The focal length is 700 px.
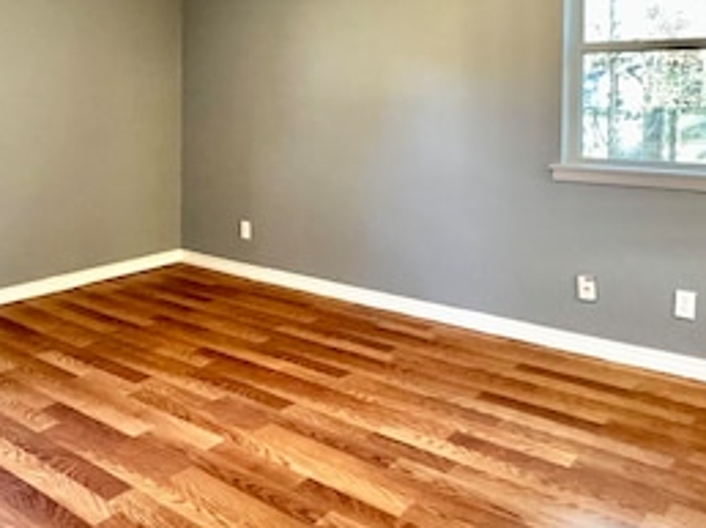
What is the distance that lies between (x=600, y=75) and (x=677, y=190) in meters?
0.62

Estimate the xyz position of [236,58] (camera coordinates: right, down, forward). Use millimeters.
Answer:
(-813, -1426, 4569)

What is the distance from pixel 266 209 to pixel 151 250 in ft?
3.15

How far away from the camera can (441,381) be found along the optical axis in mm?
3288

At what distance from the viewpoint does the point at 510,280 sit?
12.7 ft

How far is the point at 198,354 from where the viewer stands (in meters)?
3.44

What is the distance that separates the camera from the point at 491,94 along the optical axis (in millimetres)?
3690

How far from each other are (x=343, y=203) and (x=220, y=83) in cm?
129

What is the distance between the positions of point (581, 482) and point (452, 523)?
0.53 m

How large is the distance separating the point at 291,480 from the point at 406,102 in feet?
7.46

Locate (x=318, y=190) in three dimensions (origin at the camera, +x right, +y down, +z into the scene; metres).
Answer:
(-0.24, -0.50, 4.41)

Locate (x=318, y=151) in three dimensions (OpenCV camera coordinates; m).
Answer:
(-0.24, -0.73, 4.36)

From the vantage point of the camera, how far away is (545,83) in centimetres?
354

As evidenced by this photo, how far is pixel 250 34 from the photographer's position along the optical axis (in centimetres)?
446

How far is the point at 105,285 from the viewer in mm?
4471

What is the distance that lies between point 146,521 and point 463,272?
7.56 ft

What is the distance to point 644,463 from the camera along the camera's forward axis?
2713 millimetres

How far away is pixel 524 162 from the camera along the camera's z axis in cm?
368
